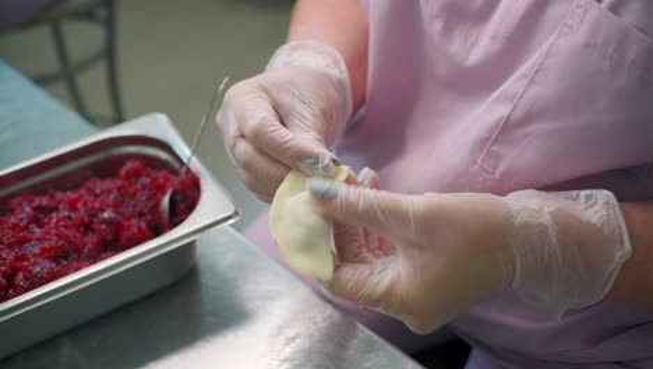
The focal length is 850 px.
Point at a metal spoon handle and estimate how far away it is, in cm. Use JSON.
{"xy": [205, 120], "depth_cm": 63.8}
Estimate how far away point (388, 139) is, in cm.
66.6
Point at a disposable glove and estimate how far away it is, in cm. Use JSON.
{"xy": [472, 250], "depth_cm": 52.1}
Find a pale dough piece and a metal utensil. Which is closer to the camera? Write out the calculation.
Pale dough piece: at (303, 227), depth ≈ 53.2 cm
Metal utensil: at (191, 151), depth ≈ 66.2 cm
Depths: 53.2 < 66.2
Closer: pale dough piece
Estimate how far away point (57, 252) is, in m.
0.60
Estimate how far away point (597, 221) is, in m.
0.53
